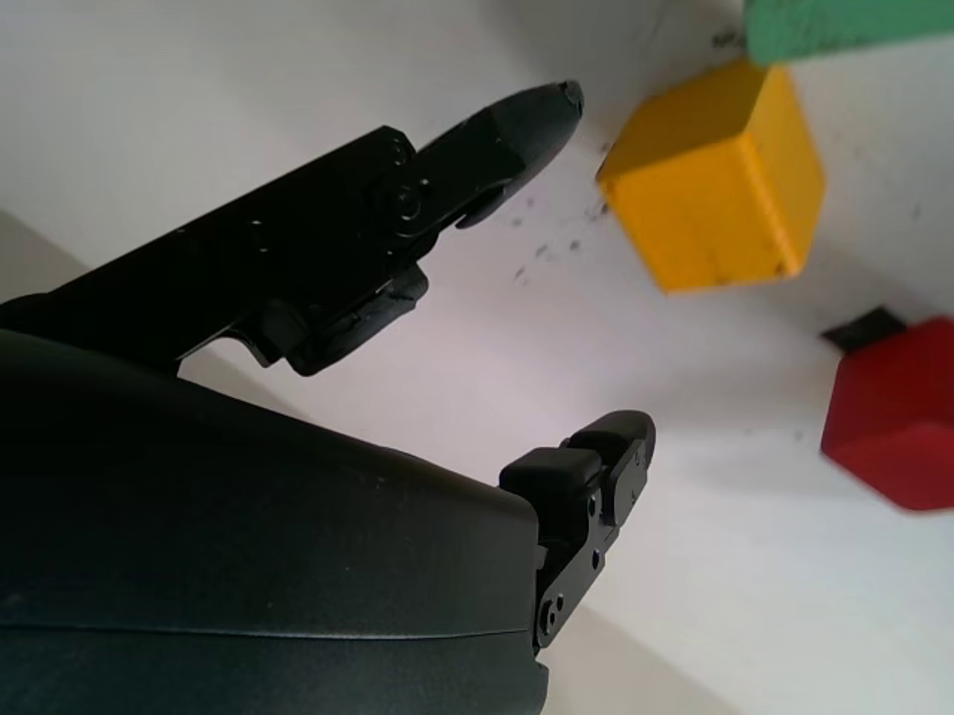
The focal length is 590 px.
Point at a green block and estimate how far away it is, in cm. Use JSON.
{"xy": [786, 30], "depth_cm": 11.9}
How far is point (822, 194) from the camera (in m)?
0.186
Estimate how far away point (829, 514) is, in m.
0.335
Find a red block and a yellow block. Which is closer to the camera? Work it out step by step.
Red block: at (889, 428), depth ≈ 19.7 cm
Yellow block: at (710, 178), depth ≈ 15.7 cm
Comparison: 15.7 < 19.7
Closer: yellow block
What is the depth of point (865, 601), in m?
0.387
